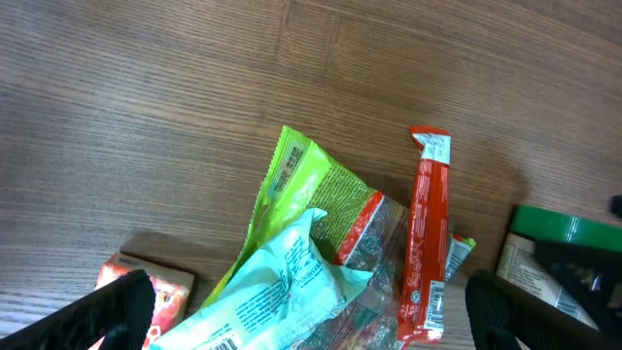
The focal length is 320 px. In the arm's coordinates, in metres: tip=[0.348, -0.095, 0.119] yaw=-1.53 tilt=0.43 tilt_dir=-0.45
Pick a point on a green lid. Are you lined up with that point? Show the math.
Green lid: pixel (542, 224)
Spot straight below the gripper: (272, 212)
Error right in the picture: about 0.189 m
Error up in the picture: about -0.010 m
Picture right, in the arm's axes = (cos(yaw), sin(yaw)) = (cos(-1.53), sin(-1.53)) = (0.041, -0.999)
Picture up, in the arm's axes = (-sin(yaw), cos(yaw)) = (0.999, 0.041)
Move = error right * picture right + error up * picture up = 0.189 * (0.041, -0.999) + (-0.010) * (0.999, 0.041) = (-0.002, -0.189) m
Target = tip + move = (0.348, -0.095) + (-0.002, -0.189) = (0.346, -0.284) m
Length of the move = sqrt((-0.002)^2 + (-0.189)^2) = 0.189 m
Lined up (within 0.02 m)? 0.189 >= 0.02, so no
